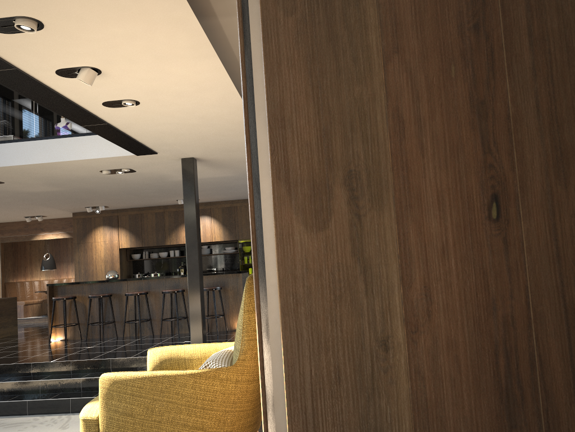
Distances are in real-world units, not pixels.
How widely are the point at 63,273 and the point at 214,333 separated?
7778mm

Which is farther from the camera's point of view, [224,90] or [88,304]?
[88,304]

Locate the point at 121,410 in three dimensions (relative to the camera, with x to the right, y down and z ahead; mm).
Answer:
(-777, 873, 2323)

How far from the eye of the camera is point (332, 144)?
1257 mm

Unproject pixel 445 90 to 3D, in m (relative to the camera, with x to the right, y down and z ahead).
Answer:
(0.39, -0.33, 1.24)

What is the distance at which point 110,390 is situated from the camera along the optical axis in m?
2.35

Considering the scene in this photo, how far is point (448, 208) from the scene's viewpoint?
4.00ft

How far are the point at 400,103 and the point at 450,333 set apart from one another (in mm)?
577

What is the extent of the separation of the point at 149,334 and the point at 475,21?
858 cm

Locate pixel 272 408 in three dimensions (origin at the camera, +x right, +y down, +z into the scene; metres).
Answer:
(-0.04, 0.54, 1.44)

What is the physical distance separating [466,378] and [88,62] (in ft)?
11.4

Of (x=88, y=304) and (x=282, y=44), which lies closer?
(x=282, y=44)

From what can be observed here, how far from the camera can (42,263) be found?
1319cm

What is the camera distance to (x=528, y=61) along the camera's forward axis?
123cm

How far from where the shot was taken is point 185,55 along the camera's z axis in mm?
3650

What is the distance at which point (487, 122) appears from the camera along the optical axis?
1.23 metres

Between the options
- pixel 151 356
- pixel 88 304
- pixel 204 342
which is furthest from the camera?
pixel 88 304

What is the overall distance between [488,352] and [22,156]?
23.1 ft

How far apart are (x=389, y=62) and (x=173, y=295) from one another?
8178mm

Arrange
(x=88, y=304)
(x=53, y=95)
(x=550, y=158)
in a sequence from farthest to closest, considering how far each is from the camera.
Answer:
(x=88, y=304) > (x=53, y=95) > (x=550, y=158)

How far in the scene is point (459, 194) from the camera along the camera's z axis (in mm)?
1221

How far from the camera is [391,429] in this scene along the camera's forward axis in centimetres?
119

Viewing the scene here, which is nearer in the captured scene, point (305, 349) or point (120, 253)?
point (305, 349)
